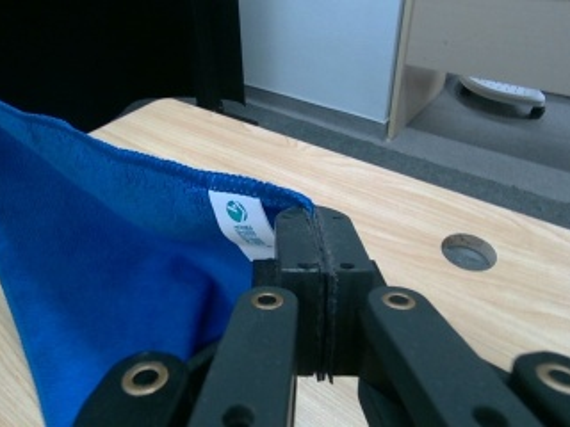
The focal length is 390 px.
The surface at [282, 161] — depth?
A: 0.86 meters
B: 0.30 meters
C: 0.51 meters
C

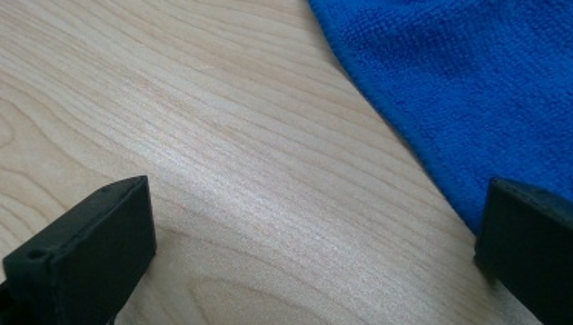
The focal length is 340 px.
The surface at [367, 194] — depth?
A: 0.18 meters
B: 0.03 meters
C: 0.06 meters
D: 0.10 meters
D

